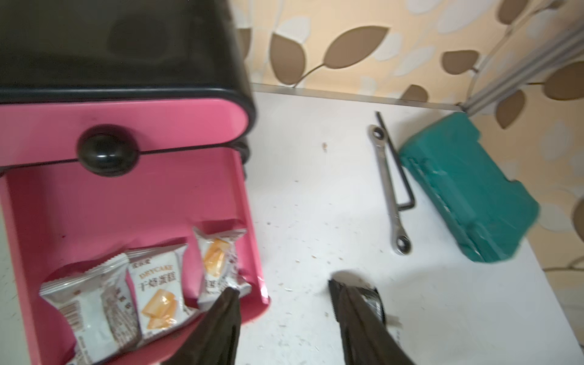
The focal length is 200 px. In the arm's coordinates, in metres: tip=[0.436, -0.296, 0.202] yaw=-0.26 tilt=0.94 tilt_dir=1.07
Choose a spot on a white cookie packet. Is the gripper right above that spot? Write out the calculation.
White cookie packet: at (155, 269)
Where the gripper would land: (252, 288)
Offset right in the picture ≈ -0.090 m
Offset up in the picture ≈ 0.016 m
Picture right, in the arm's axes = (cos(yaw), sin(yaw)) = (cos(-0.26), sin(-0.26)) = (0.966, -0.257)
Picture up, in the arm's axes = (-sin(yaw), cos(yaw)) = (0.257, 0.966)
Move = offset right · picture right + offset up · picture up = -0.090 · (0.966, -0.257) + 0.016 · (0.257, 0.966) = (-0.083, 0.039) m
Target = tip + move = (0.436, -0.296) + (-0.083, 0.039) = (0.353, -0.257) m
Distance to move = √((-0.083)² + 0.039²) = 0.092 m
Lined up (within 0.02 m)? 0.092 ≥ 0.02, so no
